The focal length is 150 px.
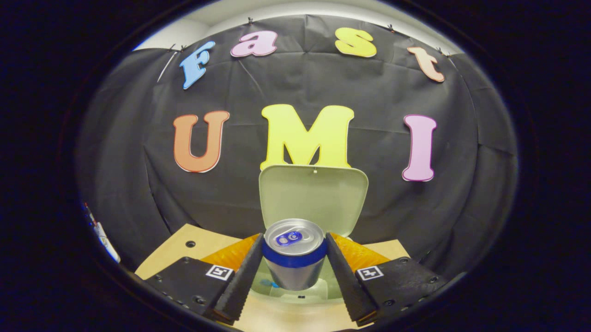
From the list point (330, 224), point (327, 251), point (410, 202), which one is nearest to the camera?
point (327, 251)

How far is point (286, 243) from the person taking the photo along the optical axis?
11.7 centimetres

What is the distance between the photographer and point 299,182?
9.70 inches

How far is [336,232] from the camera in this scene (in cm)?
27.7

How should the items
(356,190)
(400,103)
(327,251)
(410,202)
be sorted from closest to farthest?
(327,251), (356,190), (400,103), (410,202)

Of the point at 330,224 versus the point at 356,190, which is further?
the point at 330,224

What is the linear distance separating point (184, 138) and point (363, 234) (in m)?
0.961

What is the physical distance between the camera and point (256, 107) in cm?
50.9

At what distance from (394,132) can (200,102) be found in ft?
2.701

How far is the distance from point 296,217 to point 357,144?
14.99 inches

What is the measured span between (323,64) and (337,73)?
0.230ft

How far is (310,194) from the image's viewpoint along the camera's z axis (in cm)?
25.4

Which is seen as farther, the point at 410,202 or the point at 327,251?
the point at 410,202

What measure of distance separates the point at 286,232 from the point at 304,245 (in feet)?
0.078

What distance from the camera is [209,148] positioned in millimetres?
535

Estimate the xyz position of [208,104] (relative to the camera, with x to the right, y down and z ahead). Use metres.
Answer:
(-0.388, -0.328, 0.497)

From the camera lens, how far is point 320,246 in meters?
0.116

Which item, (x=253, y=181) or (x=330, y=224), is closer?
(x=330, y=224)

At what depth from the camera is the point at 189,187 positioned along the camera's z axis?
22.11 inches

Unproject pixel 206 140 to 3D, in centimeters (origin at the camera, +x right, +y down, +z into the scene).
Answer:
(-38.7, -14.6, 53.0)

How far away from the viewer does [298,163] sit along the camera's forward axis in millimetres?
548

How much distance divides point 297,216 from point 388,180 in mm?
421

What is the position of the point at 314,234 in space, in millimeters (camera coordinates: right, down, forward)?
(16, 68, 128)
